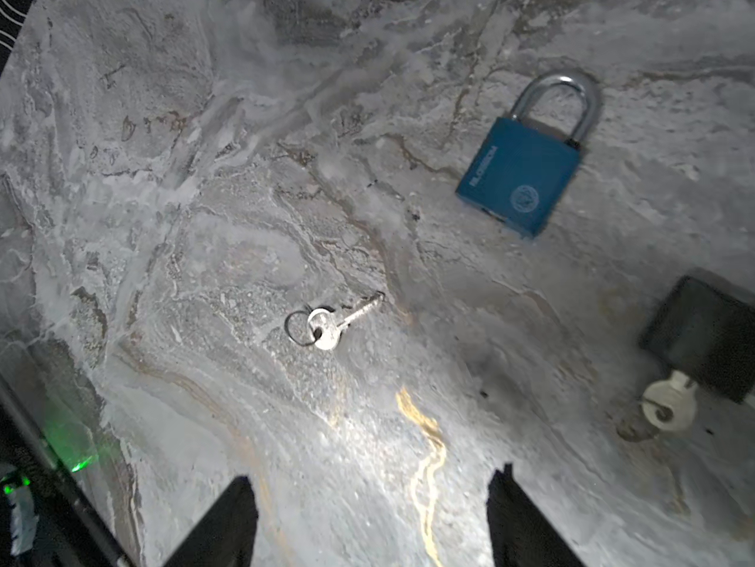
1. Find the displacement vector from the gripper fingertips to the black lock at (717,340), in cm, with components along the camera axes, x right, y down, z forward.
(11.6, -2.9, 3.7)
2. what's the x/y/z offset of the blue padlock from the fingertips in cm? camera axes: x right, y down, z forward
(5.9, -8.6, 6.2)
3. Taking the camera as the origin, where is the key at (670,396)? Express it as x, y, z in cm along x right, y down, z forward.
(10.9, 4.2, 14.3)
